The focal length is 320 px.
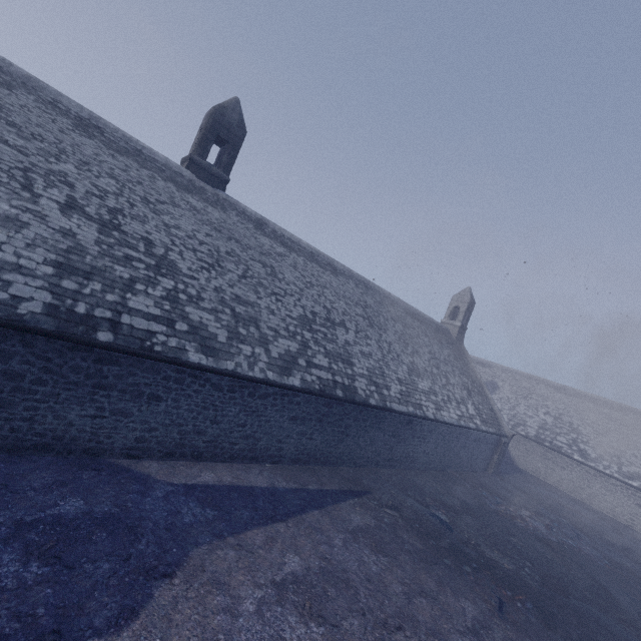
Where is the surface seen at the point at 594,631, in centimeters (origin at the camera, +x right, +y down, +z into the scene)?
(775, 879, 906)

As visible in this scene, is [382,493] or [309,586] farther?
[382,493]

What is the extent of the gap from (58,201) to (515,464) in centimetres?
3675

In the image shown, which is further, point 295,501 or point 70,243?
point 295,501

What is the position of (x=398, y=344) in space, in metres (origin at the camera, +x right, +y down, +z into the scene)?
(4.50, 1.37, 18.59)

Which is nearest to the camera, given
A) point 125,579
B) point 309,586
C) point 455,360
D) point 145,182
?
point 125,579

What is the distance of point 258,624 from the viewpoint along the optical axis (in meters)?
5.45

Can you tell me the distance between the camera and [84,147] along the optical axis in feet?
34.1

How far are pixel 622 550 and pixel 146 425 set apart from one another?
2475 centimetres

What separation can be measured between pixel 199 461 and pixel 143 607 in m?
4.68

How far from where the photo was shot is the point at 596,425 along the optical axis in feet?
95.9

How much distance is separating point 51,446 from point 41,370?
1854 millimetres

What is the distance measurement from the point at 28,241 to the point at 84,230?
139cm

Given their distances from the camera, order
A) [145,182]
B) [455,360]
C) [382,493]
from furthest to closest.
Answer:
[455,360], [382,493], [145,182]

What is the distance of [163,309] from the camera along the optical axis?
892cm

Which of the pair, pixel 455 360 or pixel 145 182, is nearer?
pixel 145 182

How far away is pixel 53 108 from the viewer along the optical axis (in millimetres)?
10422

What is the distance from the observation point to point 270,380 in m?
10.2

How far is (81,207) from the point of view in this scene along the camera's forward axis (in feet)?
29.4

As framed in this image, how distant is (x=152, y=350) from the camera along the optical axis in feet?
26.4

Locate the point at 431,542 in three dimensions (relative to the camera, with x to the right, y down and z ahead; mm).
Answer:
(3558, 7133, 10305)

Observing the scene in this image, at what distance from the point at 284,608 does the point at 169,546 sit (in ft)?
8.17

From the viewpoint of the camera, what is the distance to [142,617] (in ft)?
15.9
